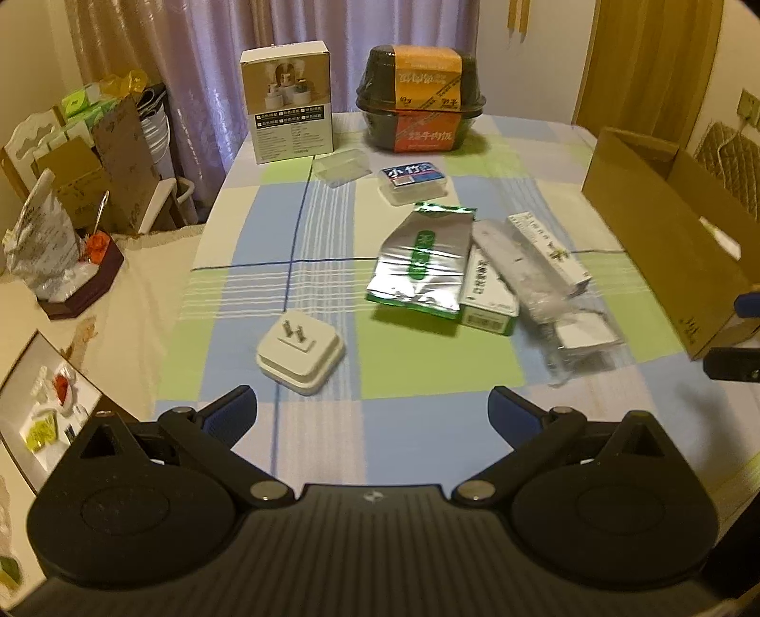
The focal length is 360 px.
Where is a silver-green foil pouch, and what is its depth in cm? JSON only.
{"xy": [421, 266], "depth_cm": 32.8}
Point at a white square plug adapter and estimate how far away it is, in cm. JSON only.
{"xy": [299, 352], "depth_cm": 28.5}
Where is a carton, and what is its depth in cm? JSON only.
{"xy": [286, 80], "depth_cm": 43.7}
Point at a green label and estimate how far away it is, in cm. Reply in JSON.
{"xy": [426, 238], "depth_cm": 34.4}
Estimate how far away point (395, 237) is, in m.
0.350
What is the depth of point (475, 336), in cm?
32.7
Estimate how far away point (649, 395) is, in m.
0.273
